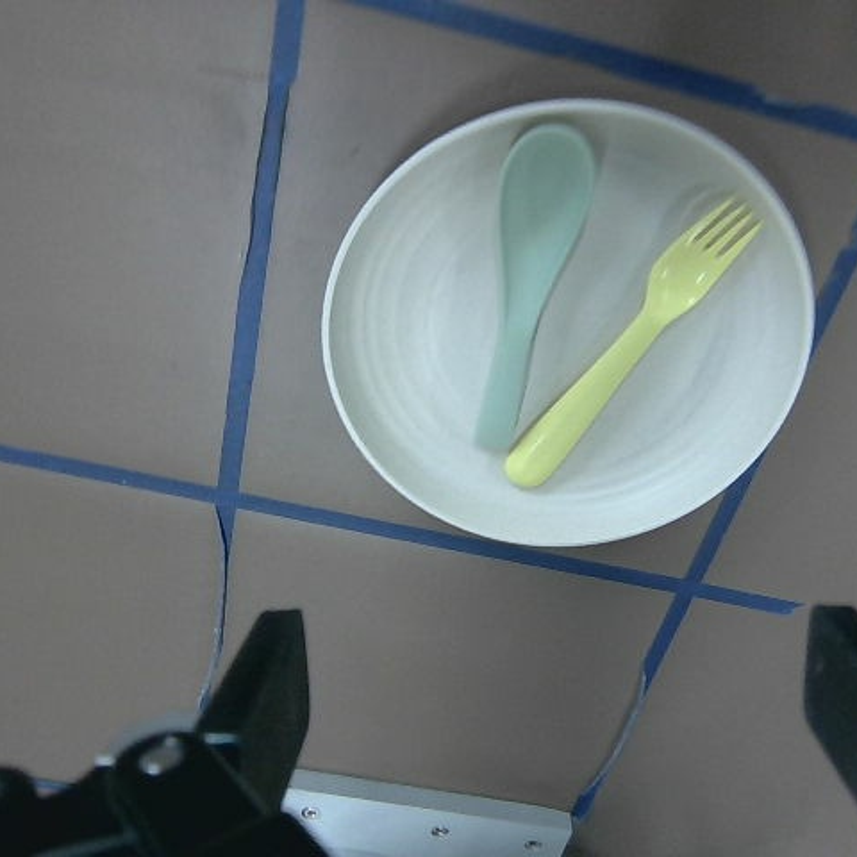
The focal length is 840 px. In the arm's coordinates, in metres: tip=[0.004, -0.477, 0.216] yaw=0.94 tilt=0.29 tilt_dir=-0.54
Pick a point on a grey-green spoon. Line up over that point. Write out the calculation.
Grey-green spoon: at (524, 268)
Spot straight below the gripper: (517, 274)
Error right in the picture ≈ 0.002 m
Error up in the picture ≈ 0.002 m
Picture right, in the arm's axes = (cos(yaw), sin(yaw)) = (cos(0.94), sin(0.94)) = (0.590, 0.808)
Picture up, in the arm's axes = (-sin(yaw), cos(yaw)) = (-0.808, 0.590)
Move = error right · picture right + error up · picture up = 0.002 · (0.590, 0.808) + 0.002 · (-0.808, 0.590) = (0.000, 0.003) m
New position = tip + move = (0.004, -0.477) + (0.000, 0.003) = (0.004, -0.474) m
Length of the move = √(0.000² + 0.003²) = 0.003 m
Lined up already (within 0.02 m)? 0.003 < 0.02, so yes
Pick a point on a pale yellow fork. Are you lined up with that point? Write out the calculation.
Pale yellow fork: at (632, 340)
Spot straight below the gripper: (517, 274)
Error right in the picture ≈ 0.049 m
Error up in the picture ≈ -0.028 m
Picture right, in the arm's axes = (cos(yaw), sin(yaw)) = (cos(0.94), sin(0.94)) = (0.590, 0.808)
Picture up, in the arm's axes = (-sin(yaw), cos(yaw)) = (-0.808, 0.590)
Move = error right · picture right + error up · picture up = 0.049 · (0.590, 0.808) + (-0.028) · (-0.808, 0.590) = (0.052, 0.023) m
New position = tip + move = (0.004, -0.477) + (0.052, 0.023) = (0.056, -0.454) m
Length of the move = √(0.052² + 0.023²) = 0.057 m
Lined up (within 0.02 m)? 0.057 ≥ 0.02, so no
